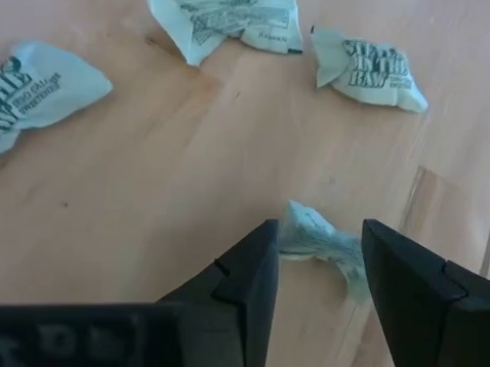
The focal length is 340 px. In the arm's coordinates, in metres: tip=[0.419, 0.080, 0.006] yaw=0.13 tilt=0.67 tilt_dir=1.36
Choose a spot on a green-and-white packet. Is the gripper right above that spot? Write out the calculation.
Green-and-white packet: at (363, 66)
Spot straight below the gripper: (325, 237)
Error right in the picture ≈ 0.017 m
Error up in the picture ≈ 0.066 m
Picture right, in the arm's axes = (cos(yaw), sin(yaw)) = (cos(0.13), sin(0.13)) = (0.992, 0.130)
Picture up, in the arm's axes = (-sin(yaw), cos(yaw)) = (-0.130, 0.992)
Move = error right · picture right + error up · picture up = 0.017 · (0.992, 0.130) + 0.066 · (-0.130, 0.992) = (0.008, 0.068) m
New position = tip + move = (0.419, 0.080) + (0.008, 0.068) = (0.427, 0.148) m
Length of the move = √(0.008² + 0.068²) = 0.068 m
Lined up (within 0.02 m)? 0.068 ≥ 0.02, so no
